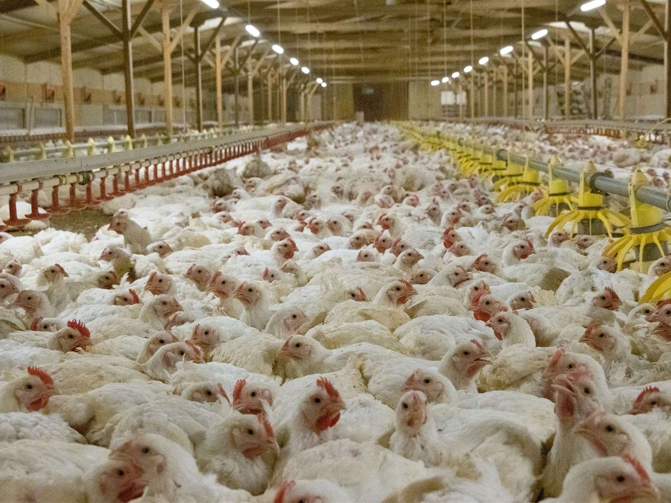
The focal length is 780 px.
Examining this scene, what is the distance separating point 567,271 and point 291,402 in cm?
301

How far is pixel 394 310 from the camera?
14.5ft

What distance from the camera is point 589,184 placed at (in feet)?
21.0

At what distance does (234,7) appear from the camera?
62.0 feet

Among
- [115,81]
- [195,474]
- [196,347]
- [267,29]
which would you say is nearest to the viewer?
[195,474]

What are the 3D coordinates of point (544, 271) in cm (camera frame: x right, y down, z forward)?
(144, 14, 538)

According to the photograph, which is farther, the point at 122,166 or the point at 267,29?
the point at 267,29

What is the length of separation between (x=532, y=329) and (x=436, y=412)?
134cm

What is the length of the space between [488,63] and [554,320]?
1460 inches

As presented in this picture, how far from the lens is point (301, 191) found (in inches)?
437

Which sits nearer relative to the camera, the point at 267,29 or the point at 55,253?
the point at 55,253

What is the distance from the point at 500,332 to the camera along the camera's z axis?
3817 millimetres

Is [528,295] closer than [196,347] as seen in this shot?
No

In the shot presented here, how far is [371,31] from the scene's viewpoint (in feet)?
82.8

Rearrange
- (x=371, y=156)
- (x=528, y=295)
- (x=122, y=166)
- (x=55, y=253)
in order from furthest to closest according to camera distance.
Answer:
1. (x=371, y=156)
2. (x=122, y=166)
3. (x=55, y=253)
4. (x=528, y=295)

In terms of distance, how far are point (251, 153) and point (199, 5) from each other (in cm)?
386

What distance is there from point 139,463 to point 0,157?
6028 mm

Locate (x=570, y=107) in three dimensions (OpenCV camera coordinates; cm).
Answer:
(950, -583, 3161)

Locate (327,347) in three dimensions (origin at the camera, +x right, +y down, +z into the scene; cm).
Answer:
(-4, 48, 393)

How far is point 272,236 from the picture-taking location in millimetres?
7199

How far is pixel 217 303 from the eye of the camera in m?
5.02

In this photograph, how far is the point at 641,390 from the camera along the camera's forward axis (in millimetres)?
3042

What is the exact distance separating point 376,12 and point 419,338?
1812cm
